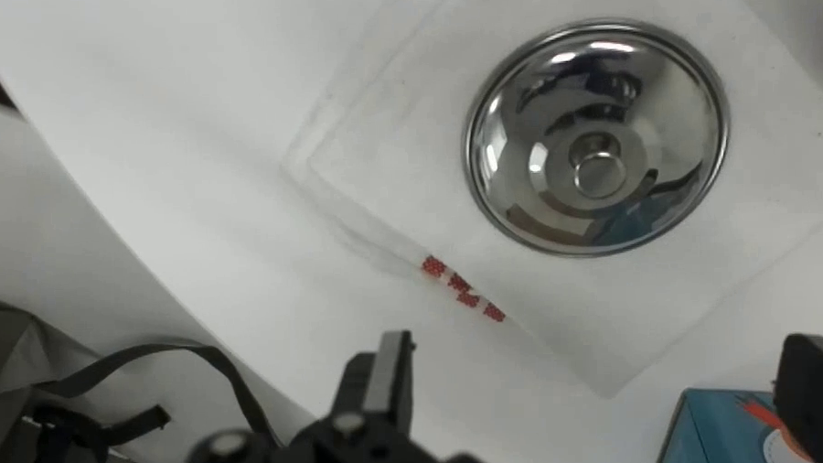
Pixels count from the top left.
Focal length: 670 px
closest between the cloth @ x=609, y=307 and the small steel lid @ x=597, y=117: The small steel lid.
the small steel lid @ x=597, y=117 width estimate: 92 millimeters.
dist the cloth @ x=609, y=307 to the small steel lid @ x=597, y=117: 90 millimeters.
